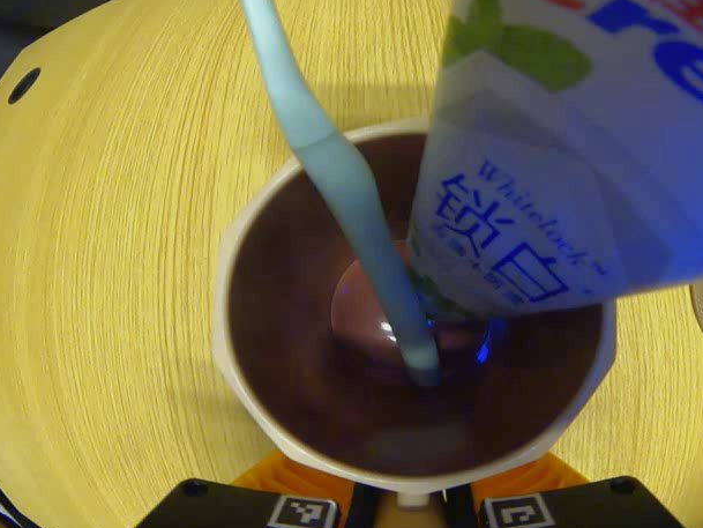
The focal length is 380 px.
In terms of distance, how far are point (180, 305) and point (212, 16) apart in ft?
1.037

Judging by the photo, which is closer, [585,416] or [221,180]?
[585,416]

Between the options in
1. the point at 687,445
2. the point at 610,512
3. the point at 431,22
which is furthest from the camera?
the point at 431,22

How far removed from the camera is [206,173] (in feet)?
0.776

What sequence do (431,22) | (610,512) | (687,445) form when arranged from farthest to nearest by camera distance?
(431,22), (687,445), (610,512)

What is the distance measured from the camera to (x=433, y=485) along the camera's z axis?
0.074 meters

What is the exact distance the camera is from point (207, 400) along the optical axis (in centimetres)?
20.8

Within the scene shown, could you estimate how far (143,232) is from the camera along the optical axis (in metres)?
0.234

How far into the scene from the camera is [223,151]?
0.239 m

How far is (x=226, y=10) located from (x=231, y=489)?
41.6 centimetres

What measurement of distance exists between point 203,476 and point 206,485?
0.175 metres

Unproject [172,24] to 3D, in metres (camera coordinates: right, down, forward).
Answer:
(-0.209, -0.283, 0.281)

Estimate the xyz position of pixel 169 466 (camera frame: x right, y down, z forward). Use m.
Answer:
(-0.138, 0.160, 0.202)

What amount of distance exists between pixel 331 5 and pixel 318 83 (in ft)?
0.392

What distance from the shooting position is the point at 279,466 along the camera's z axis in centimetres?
9.0

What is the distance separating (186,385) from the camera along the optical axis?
0.211 metres

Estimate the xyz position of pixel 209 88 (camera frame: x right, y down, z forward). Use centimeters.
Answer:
(-12.2, -15.8, 25.3)

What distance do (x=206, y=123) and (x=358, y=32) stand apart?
14.7cm

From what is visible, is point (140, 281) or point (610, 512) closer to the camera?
point (610, 512)

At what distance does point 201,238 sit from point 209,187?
40 mm

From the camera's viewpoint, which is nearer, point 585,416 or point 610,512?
point 610,512

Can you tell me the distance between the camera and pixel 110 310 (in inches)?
8.92

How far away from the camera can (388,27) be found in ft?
0.804
